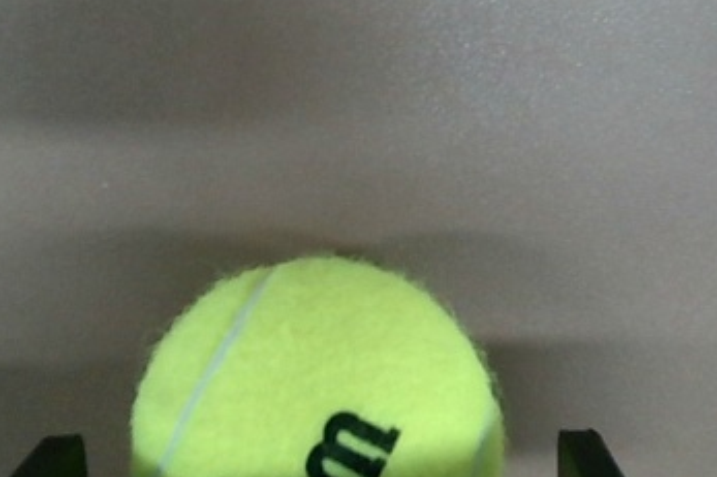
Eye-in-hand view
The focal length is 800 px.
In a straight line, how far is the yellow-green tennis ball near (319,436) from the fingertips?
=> It measures 4.9cm.
